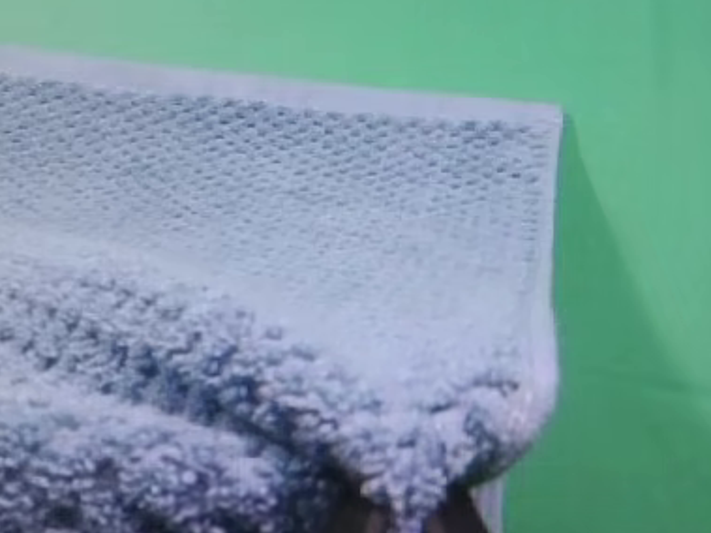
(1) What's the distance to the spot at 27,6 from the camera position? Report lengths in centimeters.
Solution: around 45.3 cm
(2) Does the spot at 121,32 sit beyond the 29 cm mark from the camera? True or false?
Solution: true
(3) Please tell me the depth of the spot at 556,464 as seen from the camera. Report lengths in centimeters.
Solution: around 35.0 cm
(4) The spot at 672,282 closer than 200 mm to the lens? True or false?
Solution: false
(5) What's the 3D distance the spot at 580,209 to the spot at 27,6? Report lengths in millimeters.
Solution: around 276 mm
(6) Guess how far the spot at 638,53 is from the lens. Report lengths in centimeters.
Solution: around 41.7 cm
